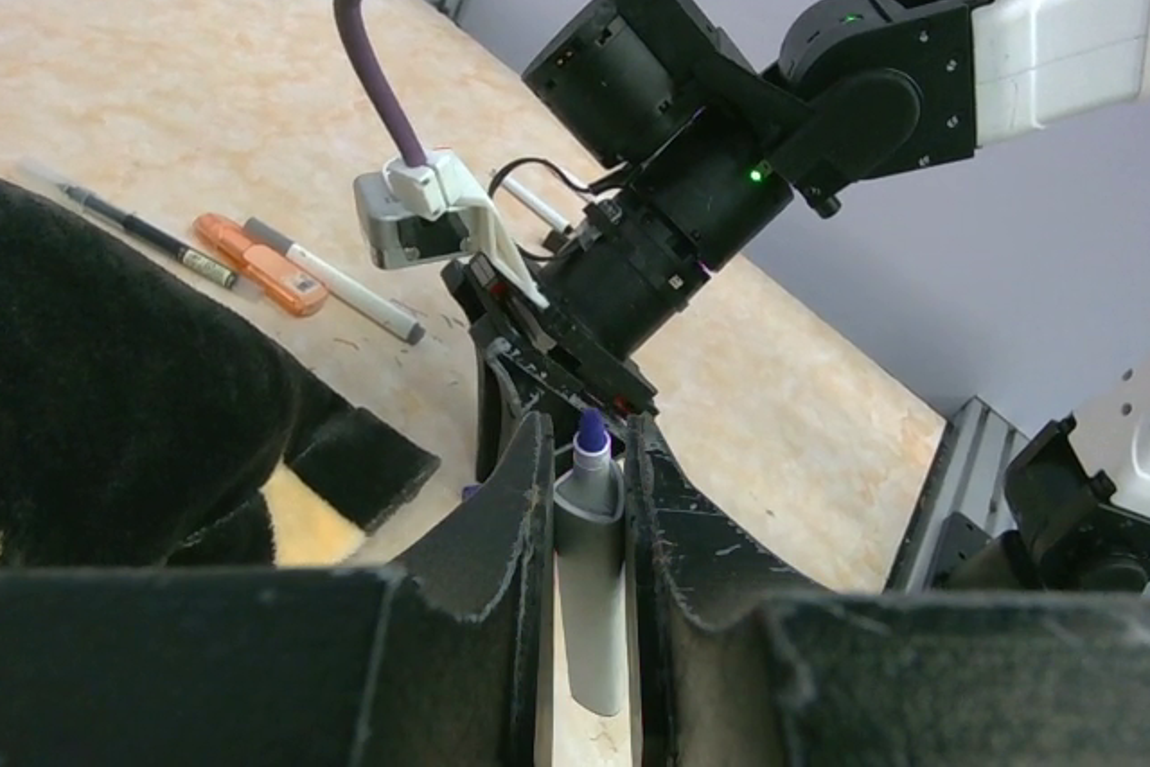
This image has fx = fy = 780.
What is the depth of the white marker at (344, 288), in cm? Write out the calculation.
Physical span ~ 12.2 cm
Endpoints: (244, 224), (421, 337)
Span in pixels = sqrt((421 - 244)**2 + (337 - 224)**2) = 210 px
Distance from the camera = focal length * physical span / span in pixels = 780 * 12.2 / 210 = 45.3 cm
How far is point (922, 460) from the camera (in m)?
0.633
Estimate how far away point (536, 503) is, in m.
0.100
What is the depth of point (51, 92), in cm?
46.7
